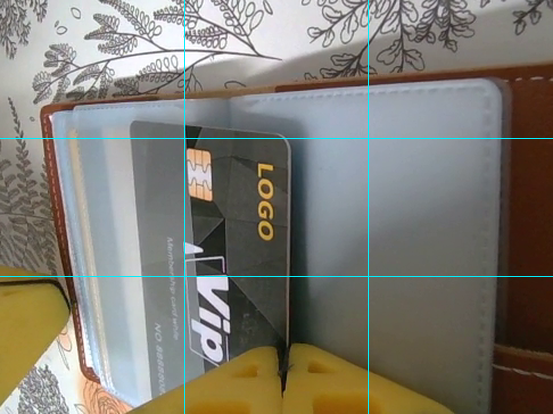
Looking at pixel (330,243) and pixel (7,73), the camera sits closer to pixel (330,243).
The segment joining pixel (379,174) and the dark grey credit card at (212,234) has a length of 4.1 centimetres.
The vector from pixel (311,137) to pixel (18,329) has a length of 11.7 centimetres.
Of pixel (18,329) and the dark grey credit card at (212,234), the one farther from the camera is pixel (18,329).
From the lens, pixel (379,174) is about 7.2 centimetres away.
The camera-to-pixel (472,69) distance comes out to 7.7 centimetres.
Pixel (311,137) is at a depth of 7.9 centimetres.
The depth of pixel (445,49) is 8.1 centimetres.
